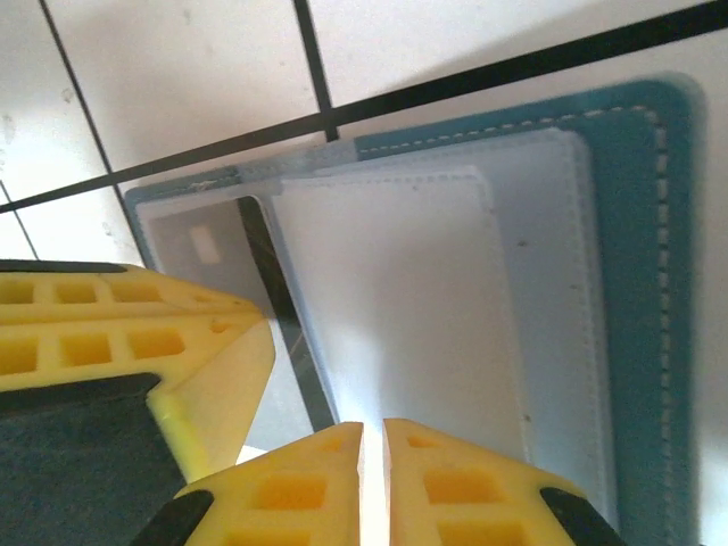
distance from camera to the spot at pixel (99, 414): 7.0 cm
the spot at pixel (98, 131) depth estimate: 15.2 cm
larger camera distance the spot at pixel (631, 381) or the spot at pixel (287, 221): the spot at pixel (287, 221)
the spot at pixel (593, 278) depth value: 8.1 cm
farther item, the spot at pixel (175, 289) vs the spot at pixel (121, 160): the spot at pixel (121, 160)
est. distance the spot at pixel (287, 221) to the spot at pixel (98, 131): 8.7 cm
